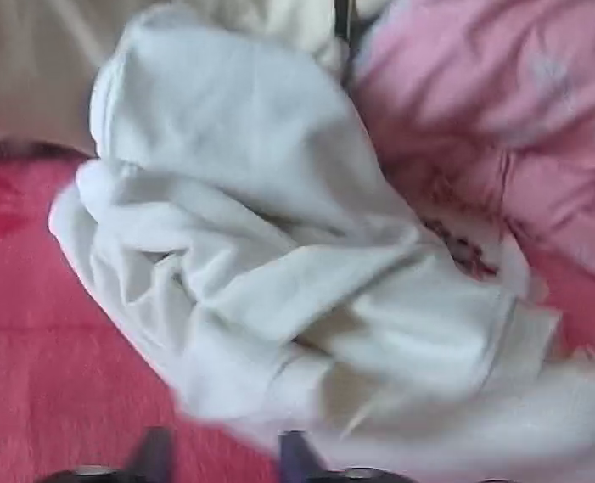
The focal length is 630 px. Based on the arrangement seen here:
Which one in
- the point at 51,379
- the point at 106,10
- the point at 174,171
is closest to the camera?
the point at 51,379

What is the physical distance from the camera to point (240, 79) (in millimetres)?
406

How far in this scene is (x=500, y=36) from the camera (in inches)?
16.73

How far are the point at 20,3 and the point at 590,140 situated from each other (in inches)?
16.68

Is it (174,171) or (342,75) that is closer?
(174,171)

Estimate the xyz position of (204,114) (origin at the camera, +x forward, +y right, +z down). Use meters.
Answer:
(0.392, -0.057, -0.081)

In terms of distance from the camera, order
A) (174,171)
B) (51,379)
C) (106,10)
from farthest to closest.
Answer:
1. (106,10)
2. (174,171)
3. (51,379)

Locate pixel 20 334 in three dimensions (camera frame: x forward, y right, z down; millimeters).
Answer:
(296, -139, 45)

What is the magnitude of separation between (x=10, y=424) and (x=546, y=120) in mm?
398

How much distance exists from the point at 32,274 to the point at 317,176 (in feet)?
0.577

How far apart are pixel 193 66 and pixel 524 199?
278mm

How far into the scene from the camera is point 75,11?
43.1cm

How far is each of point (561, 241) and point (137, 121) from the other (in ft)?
1.094

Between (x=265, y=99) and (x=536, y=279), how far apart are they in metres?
0.230

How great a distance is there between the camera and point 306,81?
0.416 meters

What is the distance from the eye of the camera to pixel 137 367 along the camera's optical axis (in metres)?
0.291

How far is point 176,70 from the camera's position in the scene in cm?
40.3

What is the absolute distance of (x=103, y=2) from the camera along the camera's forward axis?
0.448 meters

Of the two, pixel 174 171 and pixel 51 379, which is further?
pixel 174 171

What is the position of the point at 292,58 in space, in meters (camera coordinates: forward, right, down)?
(0.425, -0.002, -0.125)

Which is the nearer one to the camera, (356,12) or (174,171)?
(174,171)

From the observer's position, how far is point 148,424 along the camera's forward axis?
10.24 inches

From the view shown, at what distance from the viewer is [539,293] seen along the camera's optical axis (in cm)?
42.3
